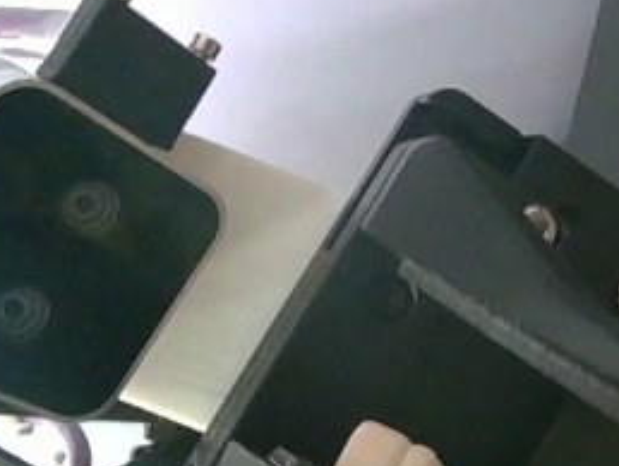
the depth at the point at 3,169? Report lengths in mm.
Answer:
140 mm
The point at 51,126 or the point at 250,275: which one is nearer the camera?
Answer:
The point at 51,126
How far away from the viewer does the point at 116,37 sit? Report lengths in mm.
Answer:
139 mm
